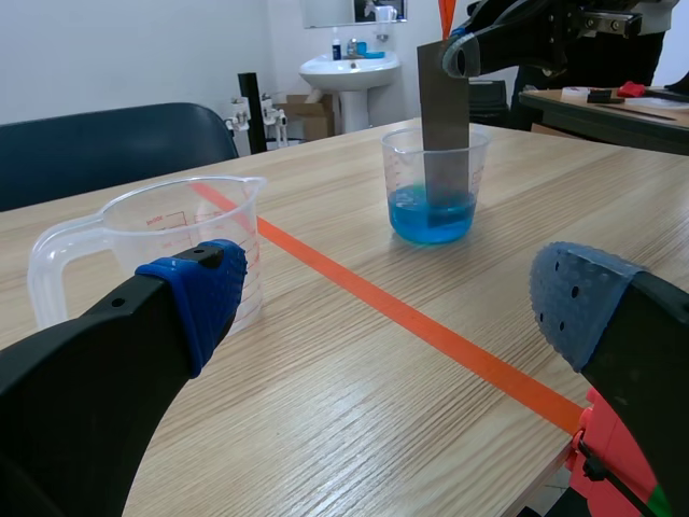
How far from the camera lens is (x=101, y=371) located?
0.234 feet

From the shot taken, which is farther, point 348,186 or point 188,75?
point 188,75

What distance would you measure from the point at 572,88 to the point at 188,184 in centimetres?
120.7

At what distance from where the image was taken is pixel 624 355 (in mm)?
86

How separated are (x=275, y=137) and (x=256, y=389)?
216.5 cm

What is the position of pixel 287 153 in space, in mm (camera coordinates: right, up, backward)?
(-97, 181, -680)

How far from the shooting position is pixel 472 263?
0.345m

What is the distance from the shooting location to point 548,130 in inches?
42.34

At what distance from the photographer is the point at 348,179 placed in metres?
0.553

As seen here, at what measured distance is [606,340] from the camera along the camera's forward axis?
91 millimetres

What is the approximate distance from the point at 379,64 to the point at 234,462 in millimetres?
2848

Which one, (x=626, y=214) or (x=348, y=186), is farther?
(x=348, y=186)

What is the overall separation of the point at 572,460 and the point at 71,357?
20.6cm

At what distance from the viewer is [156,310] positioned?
85mm

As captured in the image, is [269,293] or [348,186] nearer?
[269,293]

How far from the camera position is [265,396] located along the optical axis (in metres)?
0.228

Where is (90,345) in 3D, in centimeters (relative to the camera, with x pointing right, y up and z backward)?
(-4.2, -1.3, -6.9)

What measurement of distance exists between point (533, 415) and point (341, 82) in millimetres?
2665

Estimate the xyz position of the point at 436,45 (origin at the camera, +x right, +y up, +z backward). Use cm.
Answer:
(6.6, 16.4, -31.3)

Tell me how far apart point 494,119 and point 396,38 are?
0.913 metres

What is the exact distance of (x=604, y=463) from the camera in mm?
177

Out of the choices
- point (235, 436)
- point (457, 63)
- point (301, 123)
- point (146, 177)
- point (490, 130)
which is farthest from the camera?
point (301, 123)

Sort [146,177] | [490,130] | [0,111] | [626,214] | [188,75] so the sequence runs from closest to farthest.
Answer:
[626,214], [146,177], [490,130], [0,111], [188,75]
